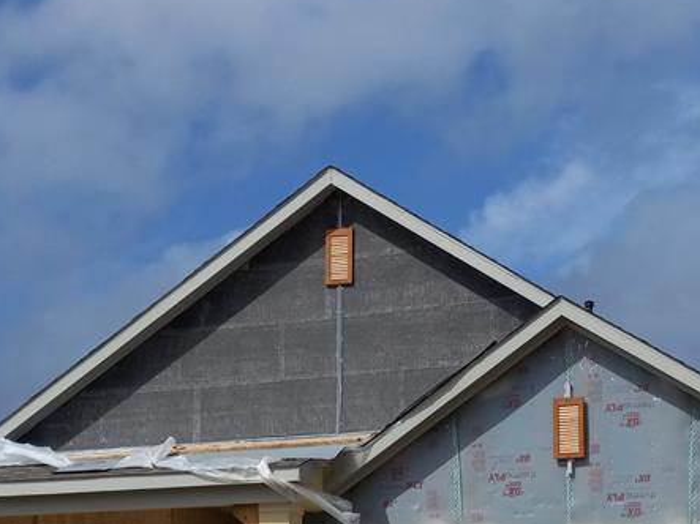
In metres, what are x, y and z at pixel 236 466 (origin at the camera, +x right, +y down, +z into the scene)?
(-1.21, 2.20, 18.00)

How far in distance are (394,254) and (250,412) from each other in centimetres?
266

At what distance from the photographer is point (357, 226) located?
2114 cm

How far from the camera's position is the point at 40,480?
18.5 m

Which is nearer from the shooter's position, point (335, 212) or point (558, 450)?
point (558, 450)

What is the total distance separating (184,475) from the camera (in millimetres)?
17849

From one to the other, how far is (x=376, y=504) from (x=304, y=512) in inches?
32.4

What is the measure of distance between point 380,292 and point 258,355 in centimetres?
175

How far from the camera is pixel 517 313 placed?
2008 centimetres

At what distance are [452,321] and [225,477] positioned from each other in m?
4.10

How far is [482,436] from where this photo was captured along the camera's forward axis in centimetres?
1797

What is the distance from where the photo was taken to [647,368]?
17.3 metres

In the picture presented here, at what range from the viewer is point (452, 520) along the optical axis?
1791 centimetres

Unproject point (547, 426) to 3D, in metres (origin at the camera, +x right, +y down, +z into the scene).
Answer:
(2.11, 1.77, 17.71)

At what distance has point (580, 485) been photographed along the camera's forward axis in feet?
57.3

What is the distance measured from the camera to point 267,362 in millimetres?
21033

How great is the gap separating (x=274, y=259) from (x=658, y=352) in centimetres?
611

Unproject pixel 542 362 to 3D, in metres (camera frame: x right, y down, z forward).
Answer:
(2.08, 1.08, 17.88)

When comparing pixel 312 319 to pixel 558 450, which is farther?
pixel 312 319

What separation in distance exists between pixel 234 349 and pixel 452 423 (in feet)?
13.4

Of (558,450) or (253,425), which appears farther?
(253,425)
